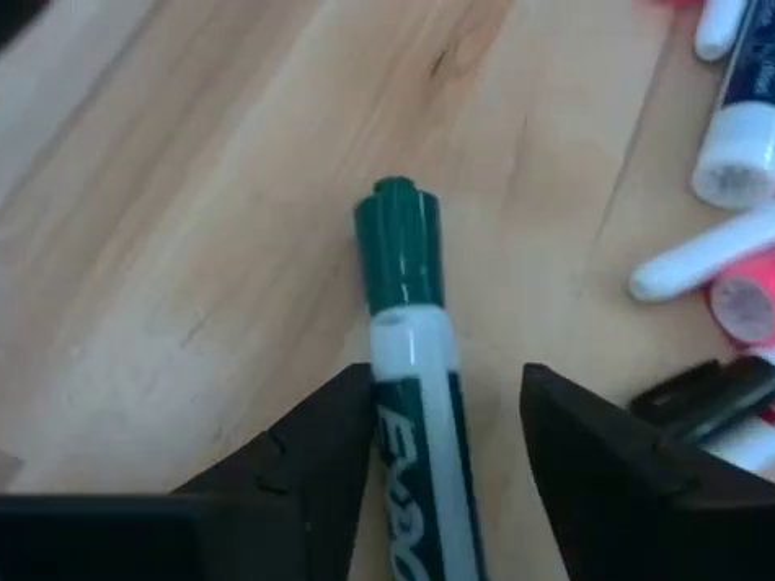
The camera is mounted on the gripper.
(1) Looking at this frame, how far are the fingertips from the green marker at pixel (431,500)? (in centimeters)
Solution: About 2.5 centimeters
